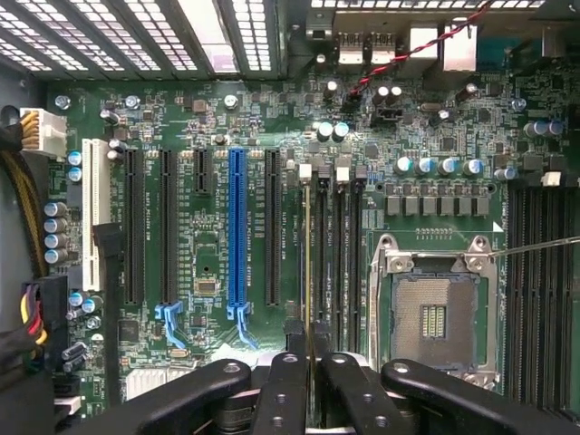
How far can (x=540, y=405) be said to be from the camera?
0.211 m

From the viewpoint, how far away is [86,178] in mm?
198

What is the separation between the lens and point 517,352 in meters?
0.211

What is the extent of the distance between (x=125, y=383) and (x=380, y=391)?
18.4 centimetres

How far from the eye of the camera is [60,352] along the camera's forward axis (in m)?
0.206

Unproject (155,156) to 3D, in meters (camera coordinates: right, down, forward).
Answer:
(-0.079, -0.039, 0.212)

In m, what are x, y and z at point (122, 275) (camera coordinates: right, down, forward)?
(-0.100, 0.032, 0.213)

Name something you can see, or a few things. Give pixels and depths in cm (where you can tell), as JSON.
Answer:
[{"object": "CPU socket", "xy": [436, 313], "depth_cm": 21.2}, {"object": "ram", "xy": [307, 262]}]

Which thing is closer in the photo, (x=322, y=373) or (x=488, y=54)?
(x=322, y=373)

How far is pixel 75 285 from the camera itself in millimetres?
210

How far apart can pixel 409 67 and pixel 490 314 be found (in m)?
0.152

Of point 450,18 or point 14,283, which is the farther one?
point 14,283

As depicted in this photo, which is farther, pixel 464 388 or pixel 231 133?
pixel 231 133

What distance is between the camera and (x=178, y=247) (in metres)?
0.213

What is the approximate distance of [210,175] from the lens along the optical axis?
20.8 cm

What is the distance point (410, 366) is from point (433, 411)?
13mm

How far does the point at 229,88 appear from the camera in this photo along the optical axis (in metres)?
0.212

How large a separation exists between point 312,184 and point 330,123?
3.8 cm
